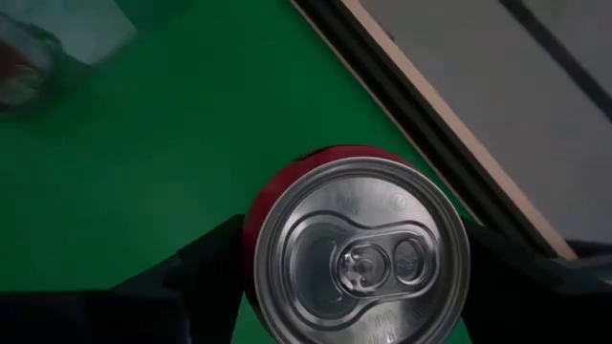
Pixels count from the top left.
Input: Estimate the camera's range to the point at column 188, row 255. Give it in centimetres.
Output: approximately 7.3 cm
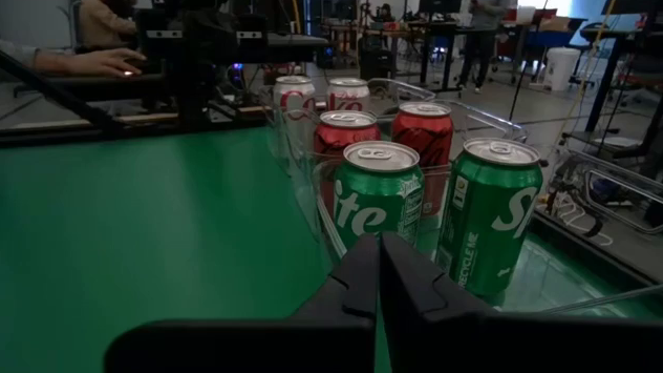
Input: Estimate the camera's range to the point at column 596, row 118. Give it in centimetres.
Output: approximately 345.6 cm
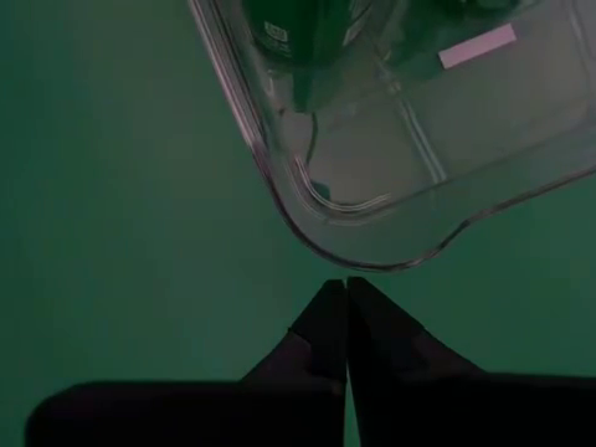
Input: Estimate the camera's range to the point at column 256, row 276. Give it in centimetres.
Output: approximately 21.8 cm
